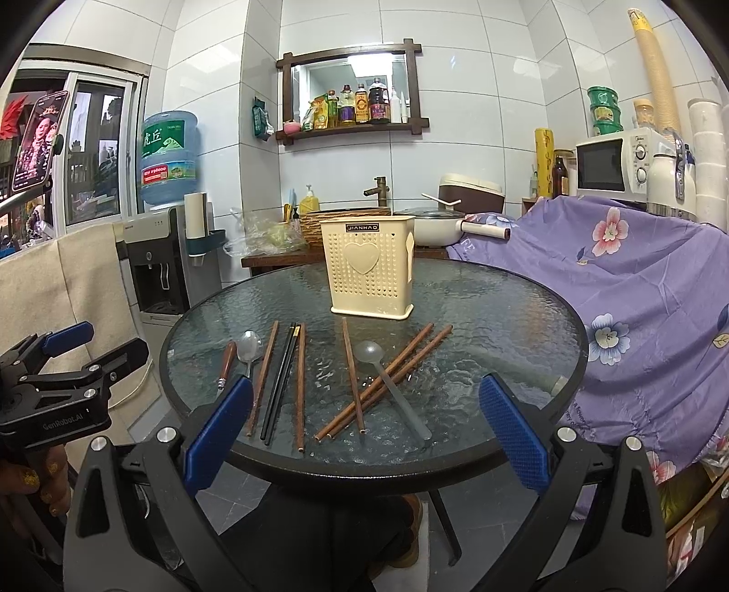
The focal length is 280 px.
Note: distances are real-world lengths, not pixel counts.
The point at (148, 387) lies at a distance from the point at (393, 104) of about 1.782 m.
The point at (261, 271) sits 1.134 m from the camera.
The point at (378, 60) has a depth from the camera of 1.107 m.
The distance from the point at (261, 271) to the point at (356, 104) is 0.918 m.
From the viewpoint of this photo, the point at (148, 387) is 0.975 m away.
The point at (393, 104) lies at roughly 1.121 m from the camera.
